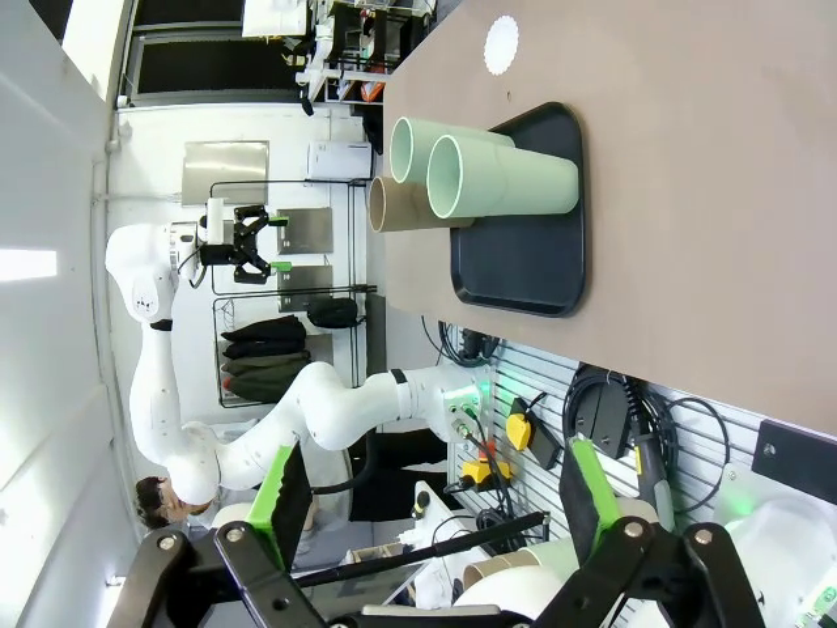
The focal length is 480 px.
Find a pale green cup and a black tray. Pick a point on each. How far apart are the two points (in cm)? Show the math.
Pale green cup: at (478, 179), depth ≈ 44.5 cm
Black tray: at (513, 262), depth ≈ 65.7 cm
Offset across the image ≈ 9.1 cm
Depth offset = 65.7 - 44.5 = 21.2 cm
Straight-line distance = √(offset across the image² + depth offset²) = √(9.1² + 21.2²) = 23.1 cm
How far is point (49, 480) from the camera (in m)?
2.35
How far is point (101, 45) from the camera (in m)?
3.10
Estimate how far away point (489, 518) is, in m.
0.96
